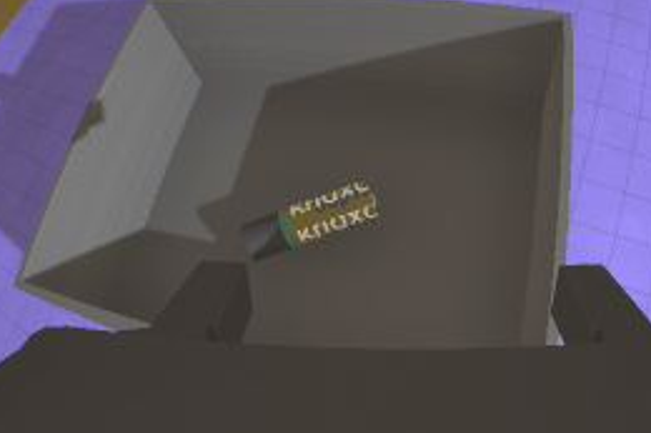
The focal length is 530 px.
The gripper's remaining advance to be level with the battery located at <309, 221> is 0.16 m.
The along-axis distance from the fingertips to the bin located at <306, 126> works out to 0.23 m.
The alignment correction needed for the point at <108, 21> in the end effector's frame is 0.24 m left and 0.04 m up.
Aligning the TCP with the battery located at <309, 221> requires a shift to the left.
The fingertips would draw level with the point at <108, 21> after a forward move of 0.34 m.
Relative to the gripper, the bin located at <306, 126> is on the left.
